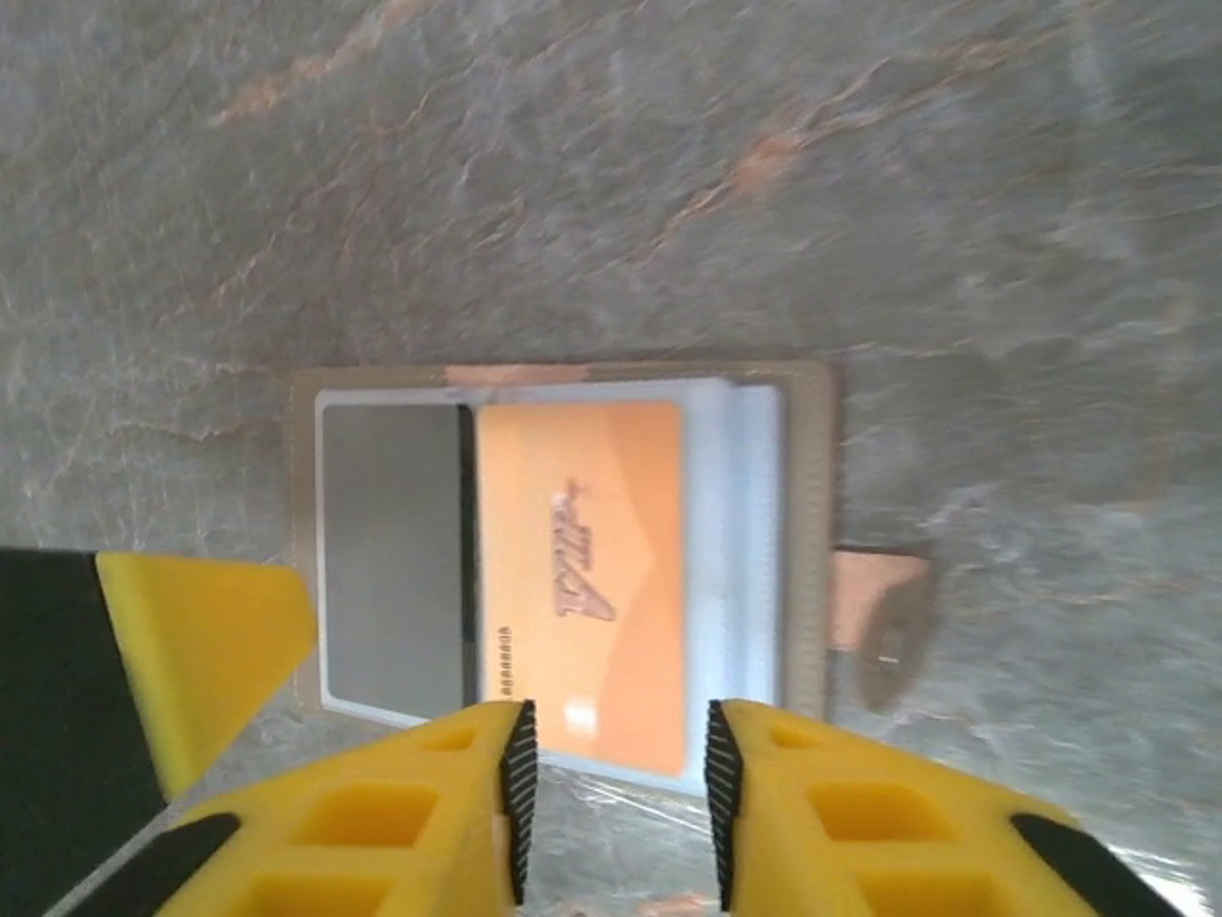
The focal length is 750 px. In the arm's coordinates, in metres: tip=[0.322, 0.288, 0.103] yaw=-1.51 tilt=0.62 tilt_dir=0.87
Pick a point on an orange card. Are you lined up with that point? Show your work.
Orange card: pixel (579, 574)
Spot straight below the gripper: (781, 604)
Error right in the image ≈ -0.048 m
Error up in the image ≈ 0.003 m
Image right, in the arm's axes = (cos(yaw), sin(yaw)) = (cos(-1.51), sin(-1.51)) = (0.061, -0.998)
Image up, in the arm's axes = (-sin(yaw), cos(yaw)) = (0.998, 0.061)
Move = error right × image right + error up × image up = -0.048 × (0.061, -0.998) + 0.003 × (0.998, 0.061) = (0.000, 0.048) m
New position = tip + move = (0.322, 0.288) + (0.000, 0.048) = (0.322, 0.336) m
Distance to move = √(0.000² + 0.048²) = 0.048 m
Lined up (within 0.02 m)? 0.048 ≥ 0.02, so no
